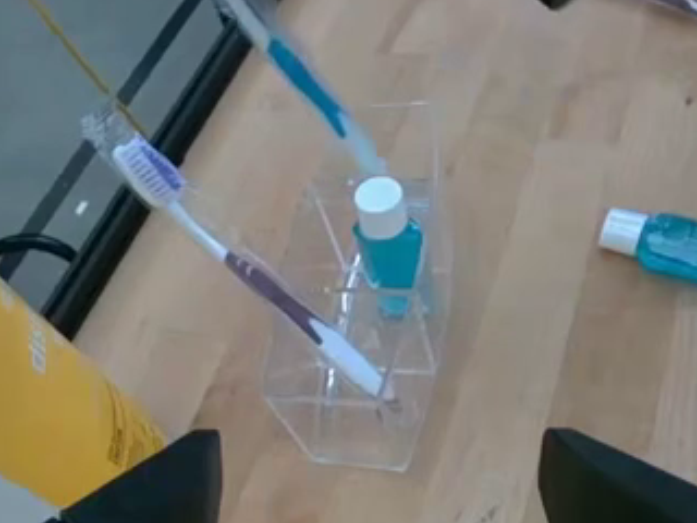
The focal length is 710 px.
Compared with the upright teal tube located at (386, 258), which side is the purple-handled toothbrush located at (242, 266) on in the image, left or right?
left

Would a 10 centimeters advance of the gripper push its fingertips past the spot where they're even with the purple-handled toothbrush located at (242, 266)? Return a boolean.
false

